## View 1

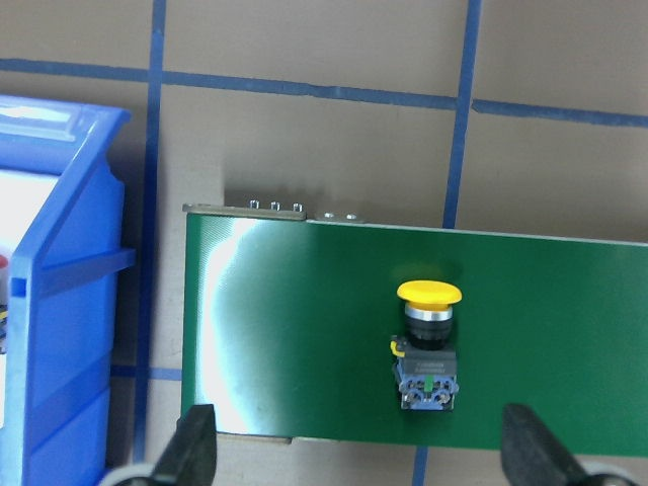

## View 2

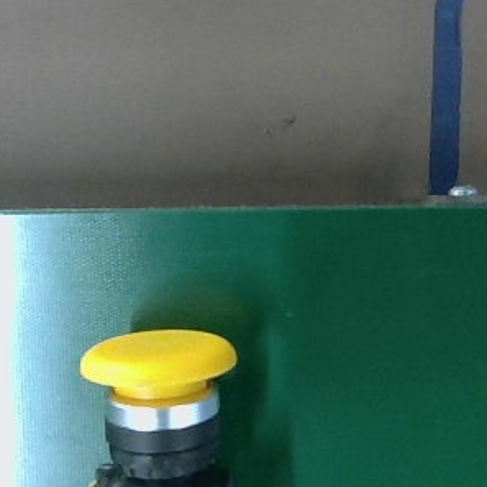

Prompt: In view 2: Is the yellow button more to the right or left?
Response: left

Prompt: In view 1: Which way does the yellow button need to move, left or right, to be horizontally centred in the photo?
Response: left

